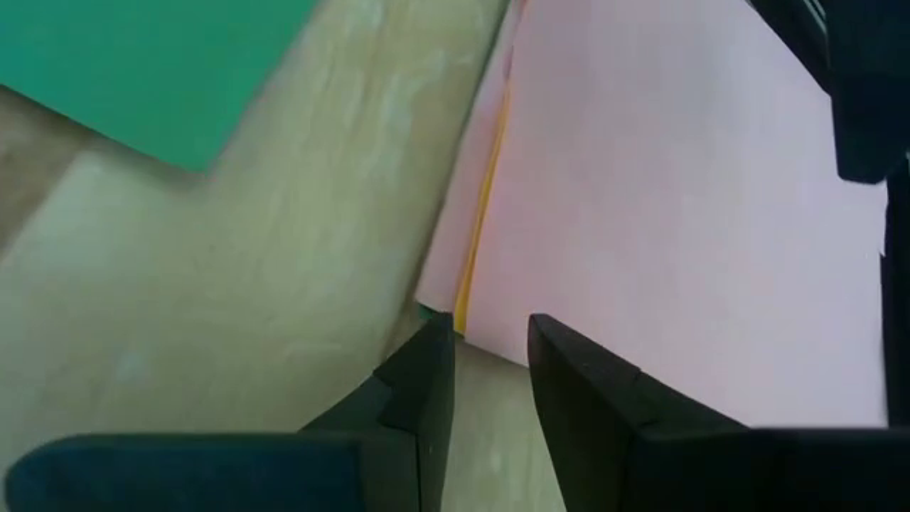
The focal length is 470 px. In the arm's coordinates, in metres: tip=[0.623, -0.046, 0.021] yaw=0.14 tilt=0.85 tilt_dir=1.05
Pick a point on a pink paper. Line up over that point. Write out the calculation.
Pink paper: pixel (680, 232)
Spot straight below the gripper: (457, 343)
Gap right in the image ≈ 0.105 m
Gap up in the image ≈ 0.050 m
Image right, in the arm's axes = (cos(yaw), sin(yaw)) = (cos(0.14), sin(0.14)) = (0.990, 0.140)
Image up, in the arm's axes = (-sin(yaw), cos(yaw)) = (-0.140, 0.990)
Move = gap right × image right + gap up × image up = 0.105 × (0.990, 0.140) + 0.050 × (-0.140, 0.990) = (0.097, 0.064) m
Target = tip + move = (0.623, -0.046) + (0.097, 0.064) = (0.720, 0.018) m
Distance to move = √(0.097² + 0.064²) = 0.116 m
Lined up to begin with (within 0.02 m)? 0.116 ≥ 0.02, so no
